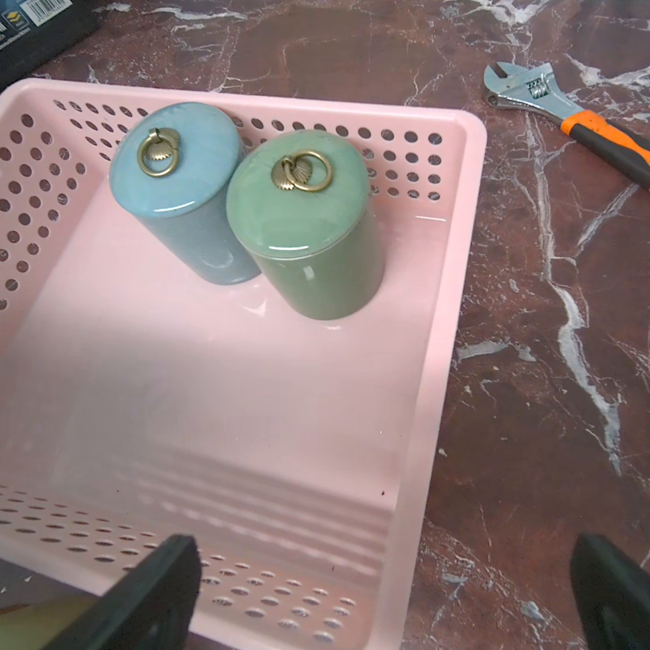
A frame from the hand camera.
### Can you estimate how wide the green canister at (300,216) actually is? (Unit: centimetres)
7.1

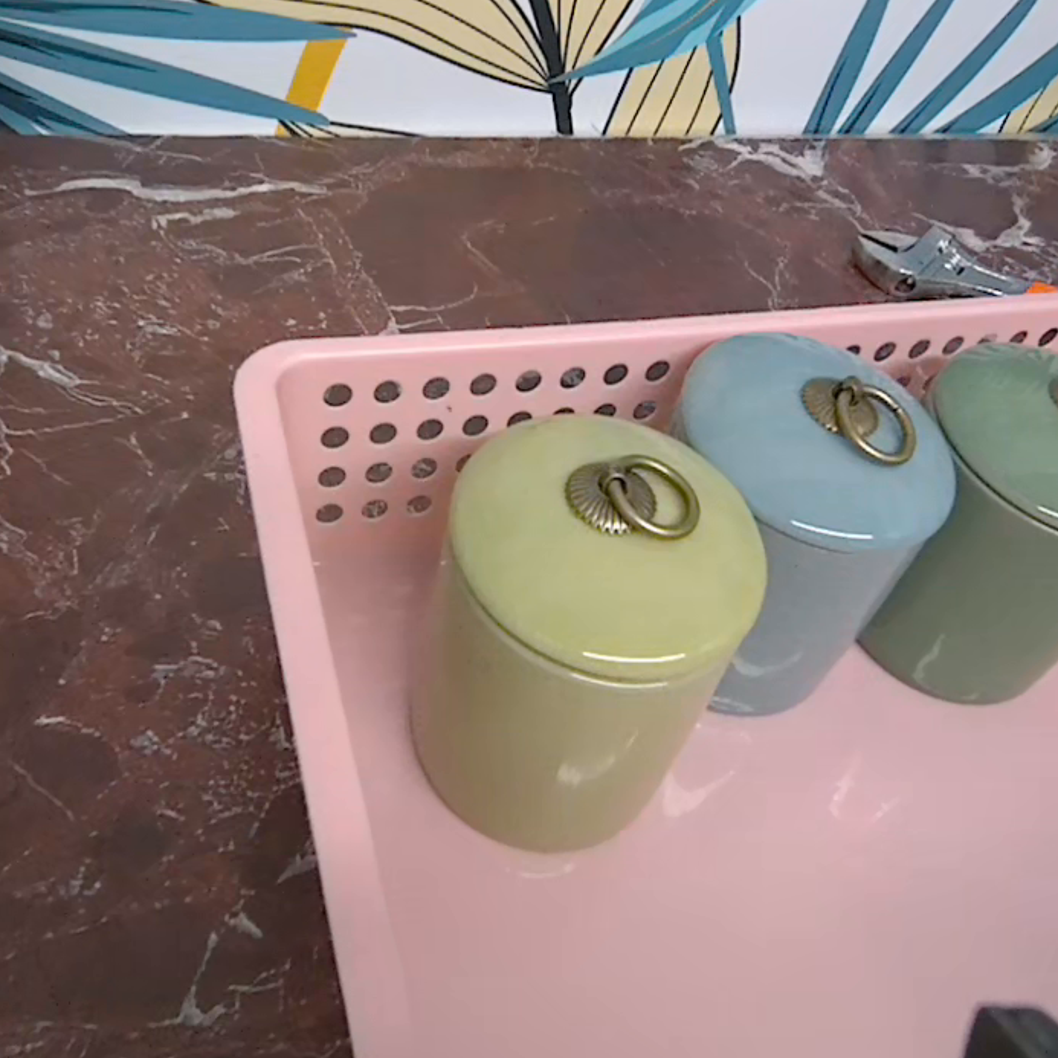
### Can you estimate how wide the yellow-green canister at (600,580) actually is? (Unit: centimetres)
7.0

